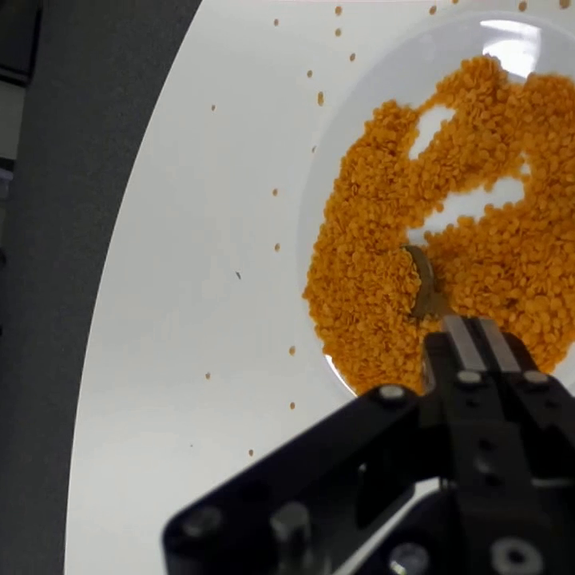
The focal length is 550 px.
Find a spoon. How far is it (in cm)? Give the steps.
Position in the image: (429, 304)
Opposite edges: (424, 253), (431, 314)
Apparent size = √((431 − 424)² + (314 − 253)²) = 61 px
Physical size ≈ 3.0 cm
Depth = focal length × physical size / apparent size = 550 × 3.0 / 61 = 27.0 cm
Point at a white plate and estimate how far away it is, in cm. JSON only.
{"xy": [521, 38], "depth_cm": 23.2}
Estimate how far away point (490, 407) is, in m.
0.113
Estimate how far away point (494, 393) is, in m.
0.120
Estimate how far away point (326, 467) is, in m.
0.096
